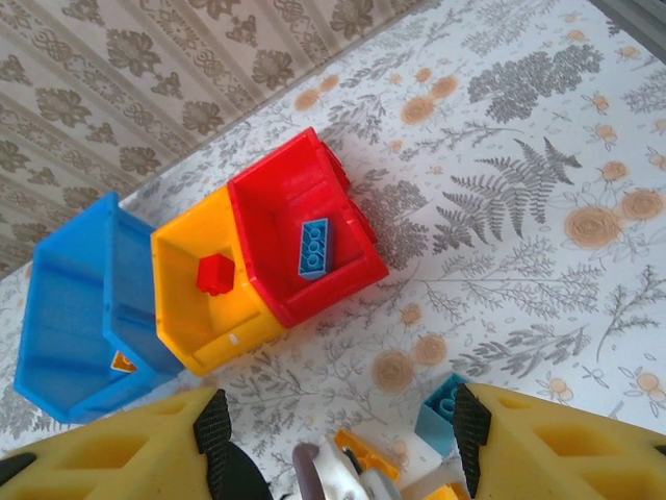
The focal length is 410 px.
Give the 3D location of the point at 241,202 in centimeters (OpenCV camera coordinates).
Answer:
(-10.7, -5.3, 46.1)

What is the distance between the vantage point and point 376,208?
1.506ft

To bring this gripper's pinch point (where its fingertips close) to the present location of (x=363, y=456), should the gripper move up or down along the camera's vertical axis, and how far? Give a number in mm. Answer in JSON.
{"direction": "down", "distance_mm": 136}

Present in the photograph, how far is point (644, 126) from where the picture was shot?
0.36m

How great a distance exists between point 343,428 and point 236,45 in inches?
20.62

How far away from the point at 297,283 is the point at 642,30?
0.44 metres

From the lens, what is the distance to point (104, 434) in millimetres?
70

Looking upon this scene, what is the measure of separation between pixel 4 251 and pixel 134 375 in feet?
1.88

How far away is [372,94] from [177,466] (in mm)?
532

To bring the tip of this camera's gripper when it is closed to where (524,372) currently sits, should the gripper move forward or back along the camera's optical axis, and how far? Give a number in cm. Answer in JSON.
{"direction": "forward", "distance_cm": 23.4}

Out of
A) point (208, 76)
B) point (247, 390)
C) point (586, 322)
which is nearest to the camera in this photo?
point (586, 322)

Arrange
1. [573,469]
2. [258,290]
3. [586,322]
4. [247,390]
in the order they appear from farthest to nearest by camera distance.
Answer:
[247,390], [258,290], [586,322], [573,469]

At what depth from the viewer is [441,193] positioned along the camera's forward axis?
1.405 feet

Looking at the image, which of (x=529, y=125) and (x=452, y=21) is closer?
(x=529, y=125)

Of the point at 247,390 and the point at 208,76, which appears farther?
the point at 208,76

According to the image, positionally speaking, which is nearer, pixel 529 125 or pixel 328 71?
pixel 529 125

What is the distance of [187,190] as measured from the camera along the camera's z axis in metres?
0.64

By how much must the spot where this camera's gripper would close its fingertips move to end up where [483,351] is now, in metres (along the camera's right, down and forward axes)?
(0.125, 0.052, 0.255)

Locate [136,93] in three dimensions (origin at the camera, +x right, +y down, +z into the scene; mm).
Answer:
(-296, -233, 599)

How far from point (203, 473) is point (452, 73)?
510mm

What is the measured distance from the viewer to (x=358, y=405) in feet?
1.24

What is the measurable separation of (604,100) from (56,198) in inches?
32.69

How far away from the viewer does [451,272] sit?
1.278ft

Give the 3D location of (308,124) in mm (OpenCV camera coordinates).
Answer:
(-39, -175, 568)

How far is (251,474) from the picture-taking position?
6.42 inches

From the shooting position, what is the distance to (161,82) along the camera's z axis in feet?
1.96

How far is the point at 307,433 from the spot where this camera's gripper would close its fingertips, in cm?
32.9
